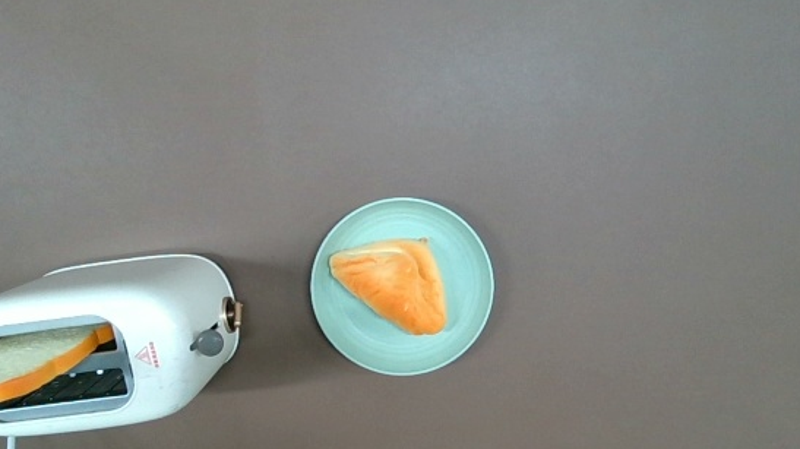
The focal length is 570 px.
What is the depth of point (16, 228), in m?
0.633
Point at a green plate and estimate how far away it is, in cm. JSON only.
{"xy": [364, 337], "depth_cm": 64.0}
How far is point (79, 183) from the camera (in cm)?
62.2
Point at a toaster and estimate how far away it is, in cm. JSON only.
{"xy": [173, 312], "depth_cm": 49.2}
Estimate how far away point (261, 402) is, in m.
0.670
